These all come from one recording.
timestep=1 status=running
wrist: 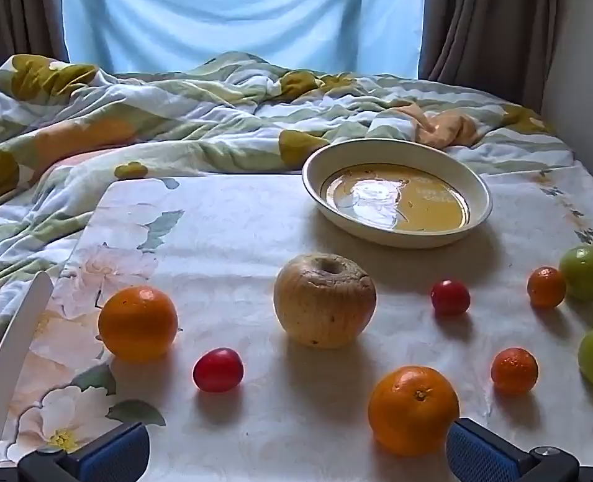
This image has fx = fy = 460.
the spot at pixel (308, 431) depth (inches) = 10.8
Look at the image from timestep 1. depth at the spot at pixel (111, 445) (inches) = 4.2
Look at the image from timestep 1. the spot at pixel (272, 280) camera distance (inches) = 15.2
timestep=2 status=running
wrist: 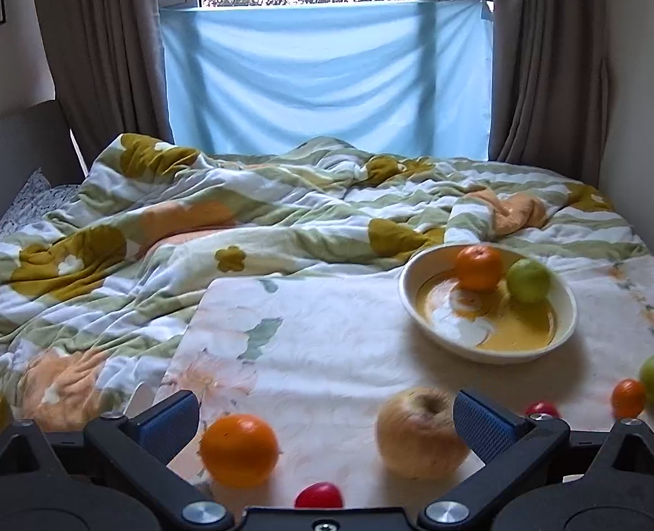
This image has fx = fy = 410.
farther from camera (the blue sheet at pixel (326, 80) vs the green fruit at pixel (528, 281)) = blue sheet
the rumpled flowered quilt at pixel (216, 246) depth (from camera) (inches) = 33.3
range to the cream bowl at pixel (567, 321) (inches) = 14.5
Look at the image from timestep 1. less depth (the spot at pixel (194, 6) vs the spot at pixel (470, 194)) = spot at pixel (470, 194)
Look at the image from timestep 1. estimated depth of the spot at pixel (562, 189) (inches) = 21.5
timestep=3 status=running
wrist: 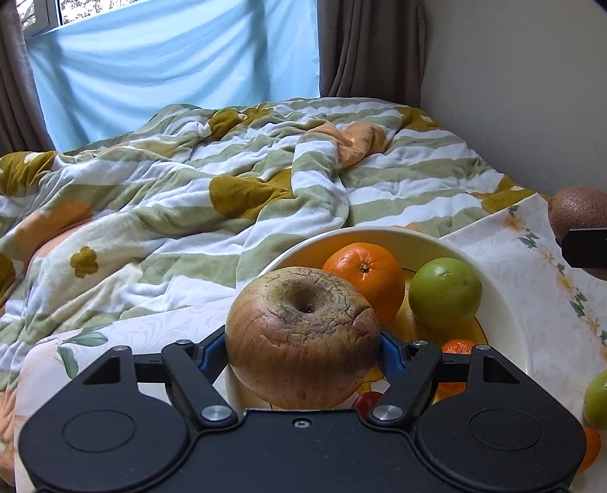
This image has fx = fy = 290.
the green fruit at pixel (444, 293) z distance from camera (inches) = 6.3
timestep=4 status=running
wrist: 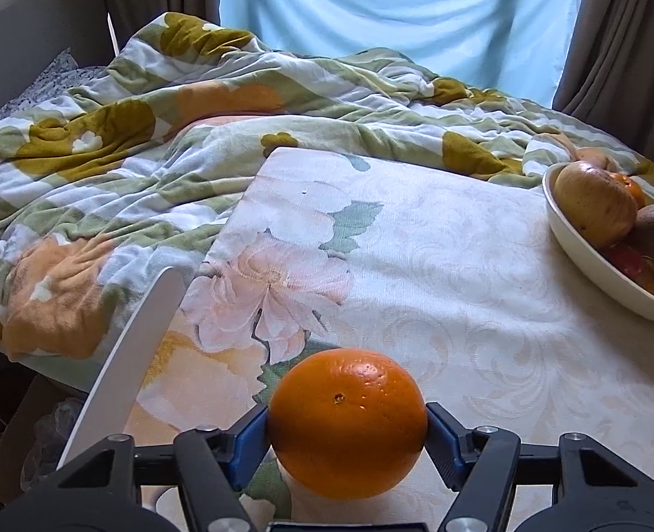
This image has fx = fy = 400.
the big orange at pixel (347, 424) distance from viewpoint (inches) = 4.5
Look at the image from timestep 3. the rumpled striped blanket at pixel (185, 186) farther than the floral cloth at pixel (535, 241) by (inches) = 12.1
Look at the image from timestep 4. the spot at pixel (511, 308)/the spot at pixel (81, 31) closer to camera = spot at pixel (511, 308)
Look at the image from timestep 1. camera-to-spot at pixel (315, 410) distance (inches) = 11.3
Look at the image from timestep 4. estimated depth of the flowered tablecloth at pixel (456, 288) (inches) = 9.4
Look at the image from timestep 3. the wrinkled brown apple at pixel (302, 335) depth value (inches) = 3.9
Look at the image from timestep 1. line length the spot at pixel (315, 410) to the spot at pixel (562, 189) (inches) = 18.4
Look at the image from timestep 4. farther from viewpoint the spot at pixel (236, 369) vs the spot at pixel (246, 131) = spot at pixel (246, 131)
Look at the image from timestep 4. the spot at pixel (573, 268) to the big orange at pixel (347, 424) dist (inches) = 9.4
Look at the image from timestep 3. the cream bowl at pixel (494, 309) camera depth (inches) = 6.8
